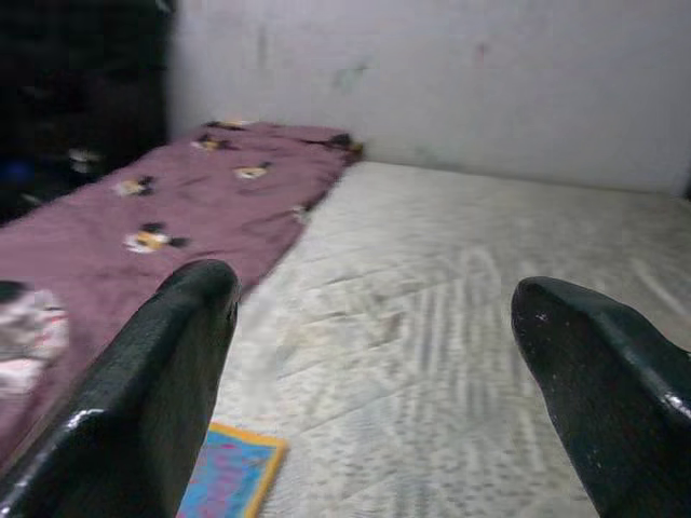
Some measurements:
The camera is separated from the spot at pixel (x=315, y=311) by 76.4 centimetres.
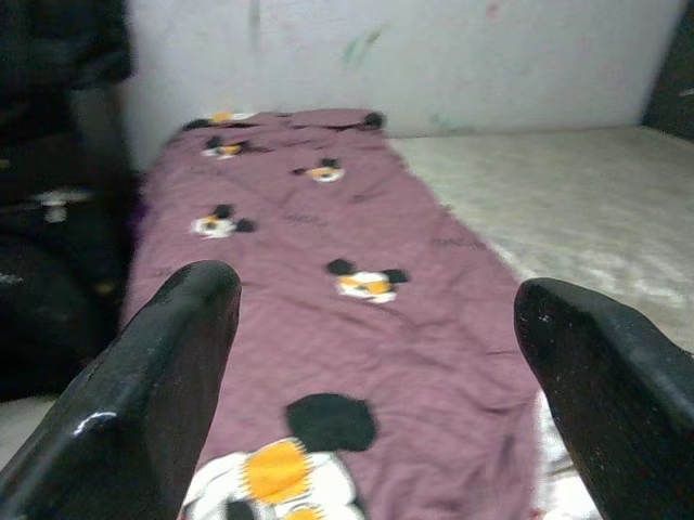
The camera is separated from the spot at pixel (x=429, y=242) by 83.2 centimetres.
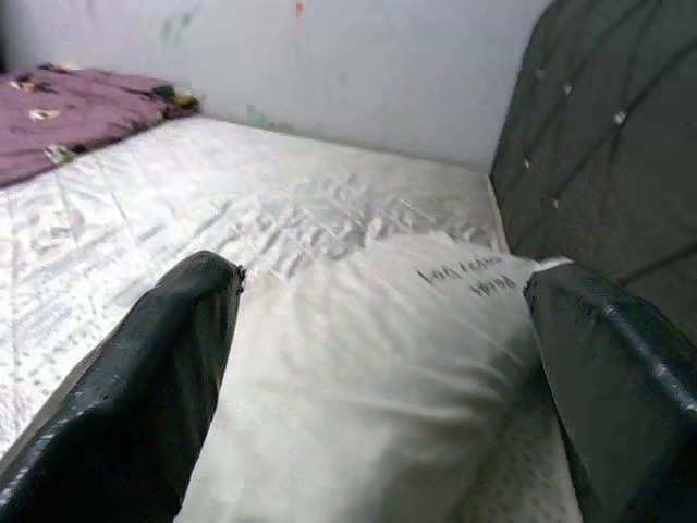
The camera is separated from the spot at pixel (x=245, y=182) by 114.0 centimetres.
